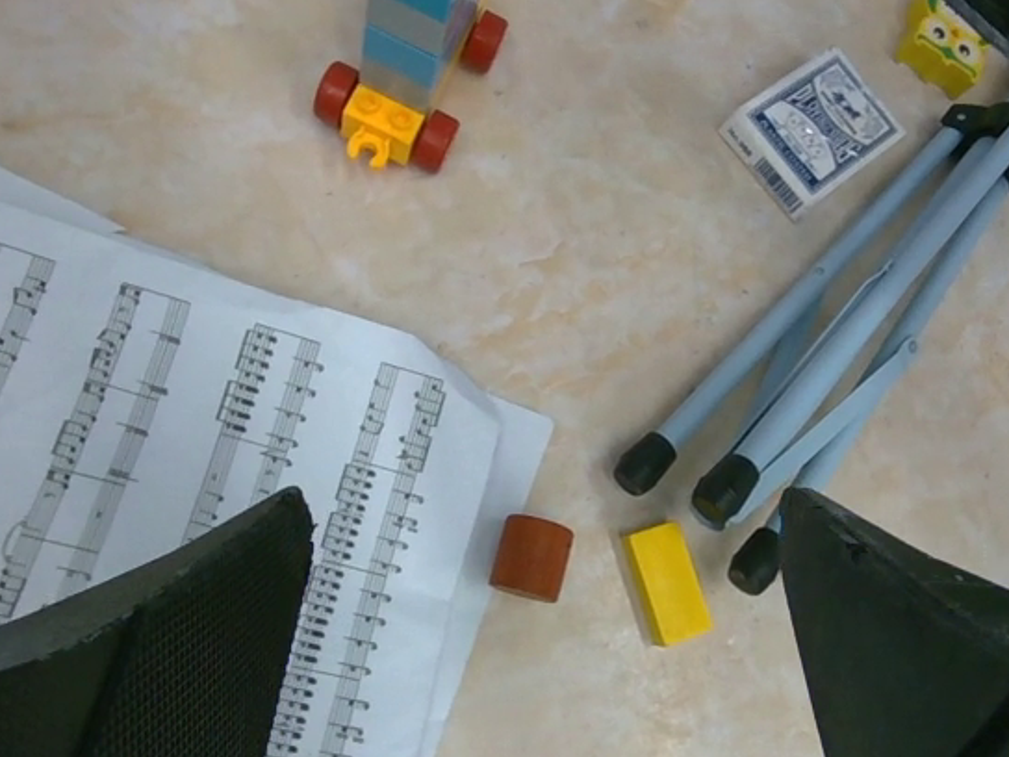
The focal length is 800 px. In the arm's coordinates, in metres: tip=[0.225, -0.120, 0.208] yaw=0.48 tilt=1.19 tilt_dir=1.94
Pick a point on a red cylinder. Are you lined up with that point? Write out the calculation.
Red cylinder: at (533, 557)
Going straight down, the gripper lands at: (416, 587)
Error right in the picture ≈ 0.043 m
Error up in the picture ≈ 0.010 m
Picture right, in the arm's axes = (cos(yaw), sin(yaw)) = (cos(0.48), sin(0.48)) = (0.887, 0.462)
Picture up, in the arm's axes = (-sin(yaw), cos(yaw)) = (-0.462, 0.887)
Move = error right × picture right + error up × picture up = 0.043 × (0.887, 0.462) + 0.010 × (-0.462, 0.887) = (0.034, 0.029) m
New position = tip + move = (0.225, -0.120) + (0.034, 0.029) = (0.259, -0.091) m
Distance to move = √(0.034² + 0.029²) = 0.045 m
Lined up (within 0.02 m)? 0.045 ≥ 0.02, so no
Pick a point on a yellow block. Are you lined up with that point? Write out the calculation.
Yellow block: at (666, 585)
Going straight down, the gripper lands at: (416, 587)
Error right in the picture ≈ 0.107 m
Error up in the picture ≈ 0.003 m
Picture right, in the arm's axes = (cos(yaw), sin(yaw)) = (cos(0.48), sin(0.48)) = (0.887, 0.462)
Picture up, in the arm's axes = (-sin(yaw), cos(yaw)) = (-0.462, 0.887)
Move = error right × picture right + error up × picture up = 0.107 × (0.887, 0.462) + 0.003 × (-0.462, 0.887) = (0.094, 0.052) m
New position = tip + move = (0.225, -0.120) + (0.094, 0.052) = (0.319, -0.068) m
Distance to move = √(0.094² + 0.052²) = 0.107 m
Lined up (within 0.02 m)? 0.107 ≥ 0.02, so no
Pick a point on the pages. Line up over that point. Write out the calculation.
Pages: at (26, 386)
Going straight down, the gripper lands at: (416, 587)
Error right in the picture ≈ -0.149 m
Error up in the picture ≈ 0.066 m
Picture right, in the arm's axes = (cos(yaw), sin(yaw)) = (cos(0.48), sin(0.48)) = (0.887, 0.462)
Picture up, in the arm's axes = (-sin(yaw), cos(yaw)) = (-0.462, 0.887)
Move = error right × picture right + error up × picture up = -0.149 × (0.887, 0.462) + 0.066 × (-0.462, 0.887) = (-0.163, -0.010) m
New position = tip + move = (0.225, -0.120) + (-0.163, -0.010) = (0.062, -0.130) m
Distance to move = √((-0.163)² + (-0.010)²) = 0.163 m
Lined up to begin with (within 0.02 m)? 0.163 ≥ 0.02, so no
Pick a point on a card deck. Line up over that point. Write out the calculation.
Card deck: at (811, 130)
Going straight down, the gripper lands at: (416, 587)
Error right in the picture ≈ 0.195 m
Error up in the picture ≈ 0.241 m
Picture right, in the arm's axes = (cos(yaw), sin(yaw)) = (cos(0.48), sin(0.48)) = (0.887, 0.462)
Picture up, in the arm's axes = (-sin(yaw), cos(yaw)) = (-0.462, 0.887)
Move = error right × picture right + error up × picture up = 0.195 × (0.887, 0.462) + 0.241 × (-0.462, 0.887) = (0.062, 0.304) m
New position = tip + move = (0.225, -0.120) + (0.062, 0.304) = (0.287, 0.184) m
Distance to move = √(0.062² + 0.304²) = 0.310 m
Lined up to begin with (within 0.02 m)? 0.310 ≥ 0.02, so no
